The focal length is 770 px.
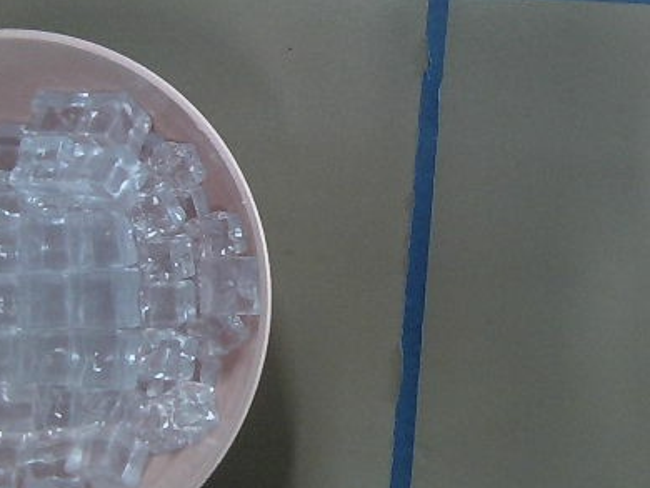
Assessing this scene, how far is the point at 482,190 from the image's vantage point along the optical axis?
1.217ft

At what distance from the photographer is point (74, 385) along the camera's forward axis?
1.086 feet

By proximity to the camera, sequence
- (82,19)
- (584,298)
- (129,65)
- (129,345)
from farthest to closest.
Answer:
(82,19) > (584,298) > (129,345) > (129,65)

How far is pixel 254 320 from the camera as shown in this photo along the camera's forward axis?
0.317 meters

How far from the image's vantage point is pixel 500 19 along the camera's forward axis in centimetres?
37.3

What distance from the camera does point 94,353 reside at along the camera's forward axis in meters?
0.330

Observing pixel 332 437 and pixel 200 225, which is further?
pixel 332 437

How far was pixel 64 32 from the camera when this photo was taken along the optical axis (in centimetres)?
39.8

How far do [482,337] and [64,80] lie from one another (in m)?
0.218

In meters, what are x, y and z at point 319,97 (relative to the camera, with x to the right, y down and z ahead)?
(-0.003, -0.073, 0.382)

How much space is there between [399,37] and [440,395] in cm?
17.7

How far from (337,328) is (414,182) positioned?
81mm

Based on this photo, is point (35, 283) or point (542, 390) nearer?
point (35, 283)

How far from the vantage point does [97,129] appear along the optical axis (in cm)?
32.9

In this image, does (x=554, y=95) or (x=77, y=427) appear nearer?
(x=77, y=427)

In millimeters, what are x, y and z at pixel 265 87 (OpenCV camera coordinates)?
(-29, -78, 385)

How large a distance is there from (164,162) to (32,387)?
0.355ft

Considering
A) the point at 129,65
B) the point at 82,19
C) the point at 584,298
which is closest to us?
the point at 129,65

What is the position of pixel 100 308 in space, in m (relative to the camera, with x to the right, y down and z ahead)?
(-0.092, 0.027, 0.329)

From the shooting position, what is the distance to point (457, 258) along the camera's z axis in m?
0.371

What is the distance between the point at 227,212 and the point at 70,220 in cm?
6.4

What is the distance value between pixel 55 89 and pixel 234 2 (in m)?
0.104

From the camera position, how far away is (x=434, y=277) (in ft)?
1.221
